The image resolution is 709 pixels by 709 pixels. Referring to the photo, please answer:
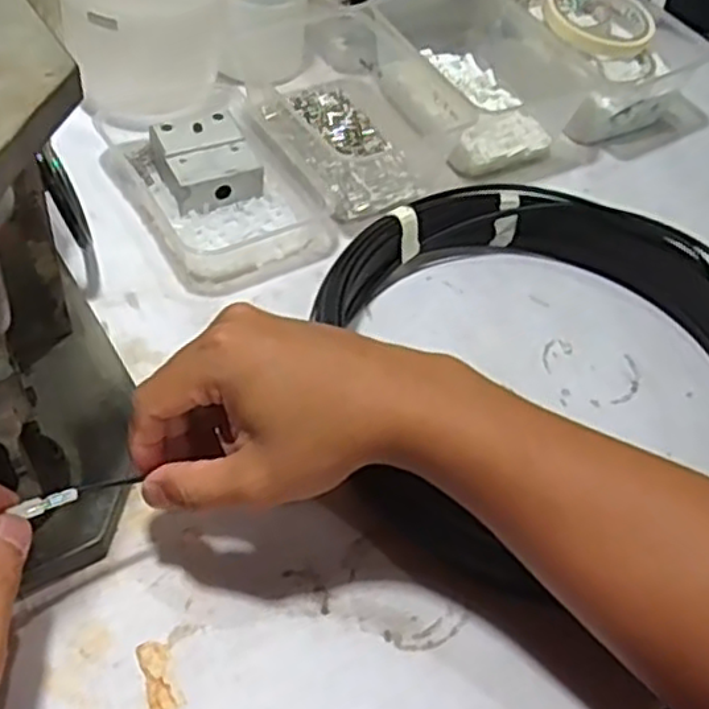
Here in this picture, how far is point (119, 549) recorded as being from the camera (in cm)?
40.7

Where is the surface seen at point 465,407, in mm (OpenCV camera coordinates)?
(46, 22, 349)

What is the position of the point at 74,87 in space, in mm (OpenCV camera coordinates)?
(-104, -99, 292)

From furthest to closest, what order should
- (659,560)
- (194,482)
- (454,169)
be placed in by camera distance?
(454,169)
(194,482)
(659,560)

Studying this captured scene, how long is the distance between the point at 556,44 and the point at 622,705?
49.6cm

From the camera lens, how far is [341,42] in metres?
0.69

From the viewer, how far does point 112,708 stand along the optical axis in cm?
35.9

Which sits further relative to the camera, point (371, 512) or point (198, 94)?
point (198, 94)

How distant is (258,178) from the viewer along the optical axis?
0.57 m

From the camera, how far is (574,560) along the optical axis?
0.33 m

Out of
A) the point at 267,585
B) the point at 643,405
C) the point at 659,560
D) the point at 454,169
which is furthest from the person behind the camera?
the point at 454,169

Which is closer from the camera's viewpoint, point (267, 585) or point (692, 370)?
point (267, 585)

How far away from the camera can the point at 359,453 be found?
348 mm

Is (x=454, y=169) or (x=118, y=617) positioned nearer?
(x=118, y=617)

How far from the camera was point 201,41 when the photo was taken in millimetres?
632

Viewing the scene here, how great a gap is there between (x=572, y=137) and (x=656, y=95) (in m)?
0.07

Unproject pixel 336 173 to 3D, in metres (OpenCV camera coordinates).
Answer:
(-0.014, -0.133, 0.595)

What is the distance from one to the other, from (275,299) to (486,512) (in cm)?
22.9

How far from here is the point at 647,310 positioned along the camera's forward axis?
560mm

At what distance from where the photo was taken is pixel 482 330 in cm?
53.4

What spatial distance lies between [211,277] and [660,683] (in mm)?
341

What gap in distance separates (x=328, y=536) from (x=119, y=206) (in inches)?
11.46

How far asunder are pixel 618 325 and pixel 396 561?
233mm
